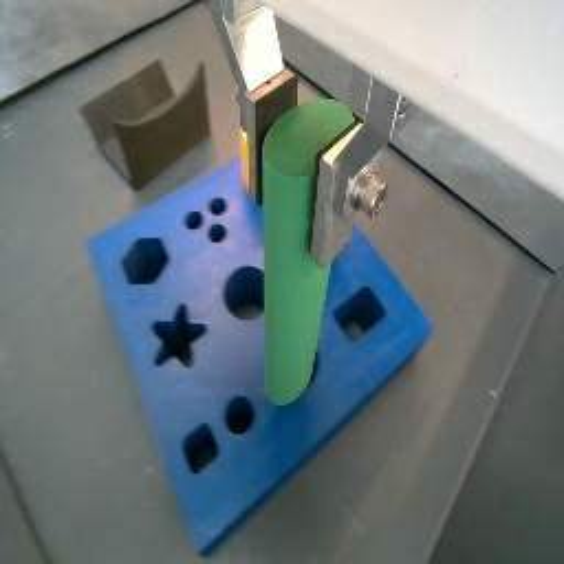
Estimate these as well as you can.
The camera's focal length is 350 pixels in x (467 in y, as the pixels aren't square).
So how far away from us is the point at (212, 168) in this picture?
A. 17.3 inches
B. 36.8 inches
A. 17.3 inches

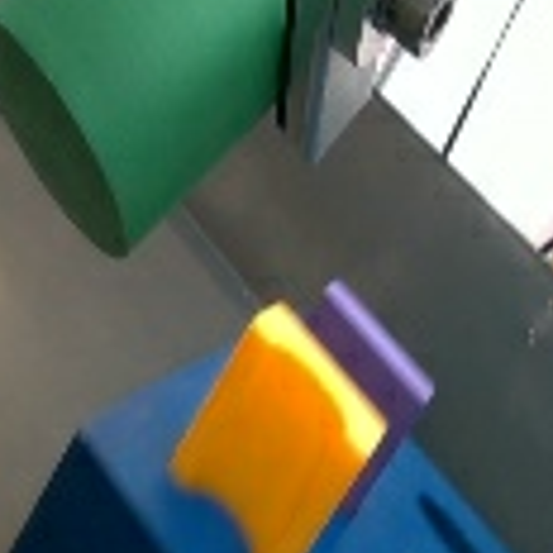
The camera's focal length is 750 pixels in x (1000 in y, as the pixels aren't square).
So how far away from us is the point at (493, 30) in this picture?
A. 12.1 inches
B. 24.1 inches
B. 24.1 inches

